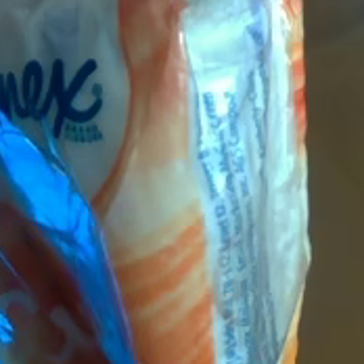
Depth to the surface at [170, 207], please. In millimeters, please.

71 millimeters.

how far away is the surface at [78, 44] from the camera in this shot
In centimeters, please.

6.9 centimeters.

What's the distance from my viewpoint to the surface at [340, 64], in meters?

0.207 meters.

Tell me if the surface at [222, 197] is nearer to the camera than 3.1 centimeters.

No.

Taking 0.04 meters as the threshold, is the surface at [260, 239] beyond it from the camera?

Yes.

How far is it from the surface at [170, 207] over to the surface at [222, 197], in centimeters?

0.7 centimeters.

